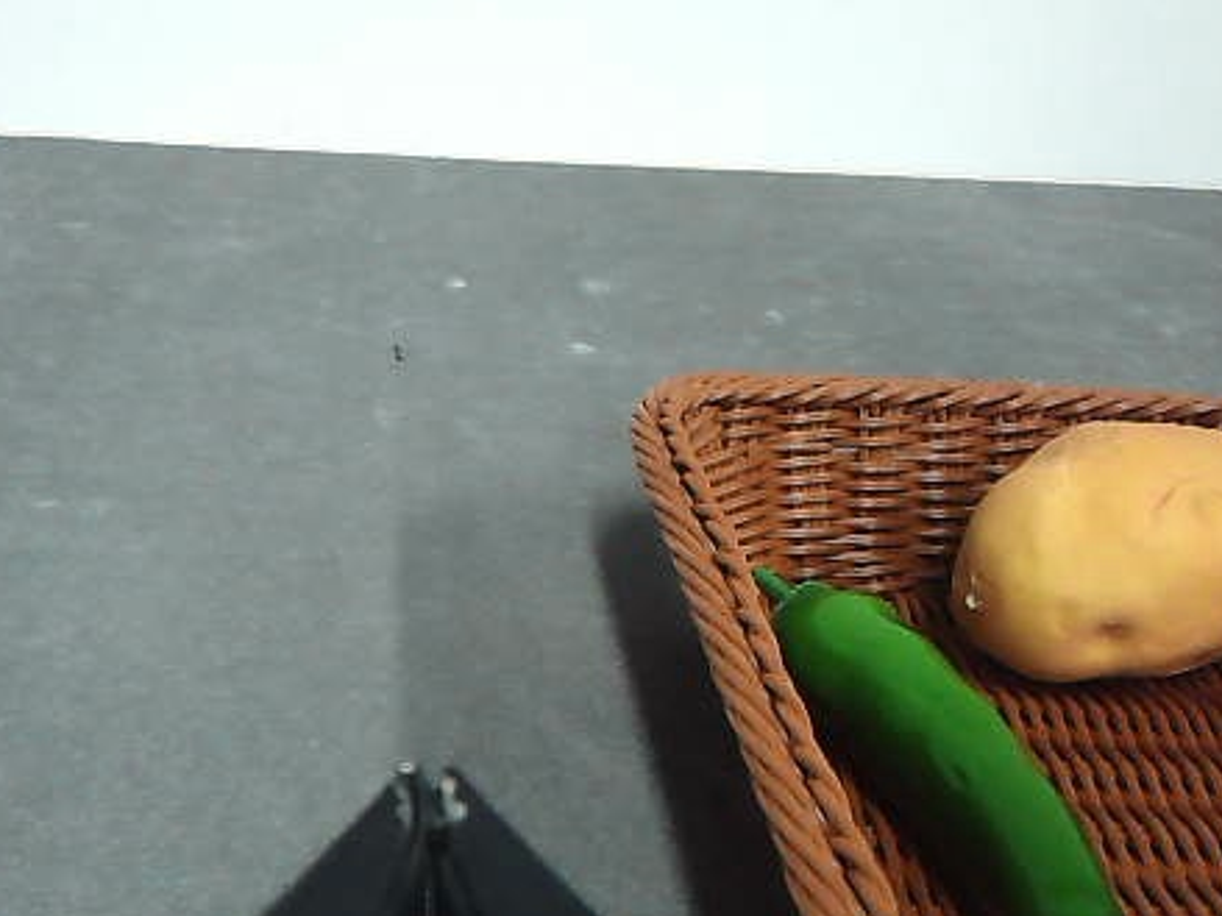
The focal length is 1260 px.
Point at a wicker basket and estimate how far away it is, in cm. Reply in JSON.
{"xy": [764, 680], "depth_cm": 25.1}
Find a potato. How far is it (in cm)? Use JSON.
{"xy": [1123, 549], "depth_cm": 29.4}
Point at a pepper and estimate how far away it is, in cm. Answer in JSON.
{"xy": [956, 792], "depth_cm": 25.6}
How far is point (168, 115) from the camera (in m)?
0.711
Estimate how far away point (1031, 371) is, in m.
0.527
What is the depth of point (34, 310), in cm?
51.6
